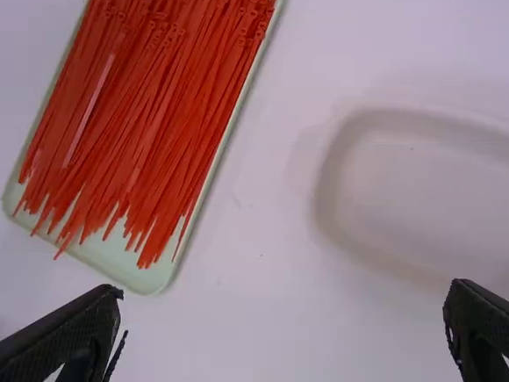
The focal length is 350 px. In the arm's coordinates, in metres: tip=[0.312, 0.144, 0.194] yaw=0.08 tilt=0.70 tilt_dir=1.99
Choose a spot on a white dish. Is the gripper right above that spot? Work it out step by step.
White dish: at (439, 193)
Where the gripper would land: (354, 262)
Offset right in the image ≈ 0.076 m
Offset up in the image ≈ 0.058 m
Image right, in the arm's axes = (cos(yaw), sin(yaw)) = (cos(0.08), sin(0.08)) = (0.997, 0.080)
Image up, in the arm's axes = (-sin(yaw), cos(yaw)) = (-0.080, 0.997)
Move = offset right × image right + offset up × image up = 0.076 × (0.997, 0.080) + 0.058 × (-0.080, 0.997) = (0.071, 0.064) m
New position = tip + move = (0.312, 0.144) + (0.071, 0.064) = (0.383, 0.208) m
Length of the move = √(0.071² + 0.064²) = 0.096 m
Lined up (within 0.02 m)? 0.096 ≥ 0.02, so no
